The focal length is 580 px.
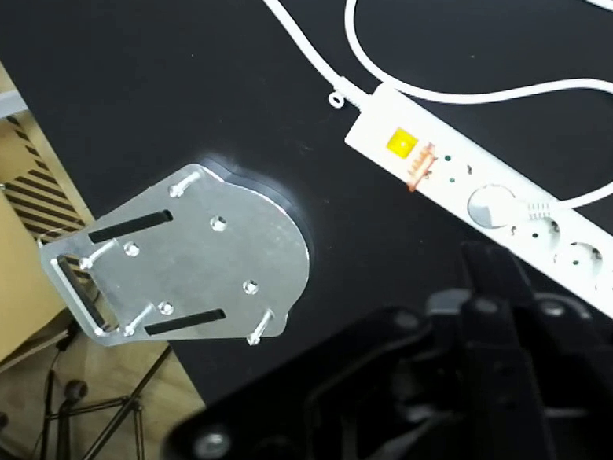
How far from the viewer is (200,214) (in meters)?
0.546

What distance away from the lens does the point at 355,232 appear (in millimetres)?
528

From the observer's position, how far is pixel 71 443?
197.5cm

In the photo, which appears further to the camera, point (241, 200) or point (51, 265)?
point (51, 265)

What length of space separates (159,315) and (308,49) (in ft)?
1.055

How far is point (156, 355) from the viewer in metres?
1.726

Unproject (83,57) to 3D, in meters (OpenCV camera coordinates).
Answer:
(-0.191, -0.150, 0.530)

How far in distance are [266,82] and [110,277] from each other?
10.46 inches

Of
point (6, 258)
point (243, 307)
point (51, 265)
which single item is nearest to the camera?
point (243, 307)

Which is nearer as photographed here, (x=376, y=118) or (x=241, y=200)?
(x=376, y=118)

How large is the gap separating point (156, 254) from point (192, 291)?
0.164ft

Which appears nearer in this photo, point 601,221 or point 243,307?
point 601,221

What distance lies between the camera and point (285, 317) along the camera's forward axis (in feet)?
1.886

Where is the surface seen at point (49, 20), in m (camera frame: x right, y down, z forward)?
(-0.217, -0.180, 0.524)

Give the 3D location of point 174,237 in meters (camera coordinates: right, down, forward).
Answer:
(-0.123, 0.007, 0.567)

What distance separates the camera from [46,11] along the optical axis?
1.709 ft

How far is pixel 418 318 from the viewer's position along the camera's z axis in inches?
4.79

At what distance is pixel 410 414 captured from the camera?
12.3 cm

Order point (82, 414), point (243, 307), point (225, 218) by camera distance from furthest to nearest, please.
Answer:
point (82, 414) > point (243, 307) > point (225, 218)

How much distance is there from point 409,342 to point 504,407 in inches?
1.20

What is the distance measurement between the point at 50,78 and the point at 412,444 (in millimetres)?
545

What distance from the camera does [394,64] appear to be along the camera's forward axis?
452 millimetres

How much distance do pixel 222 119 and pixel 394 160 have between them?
16.1 cm
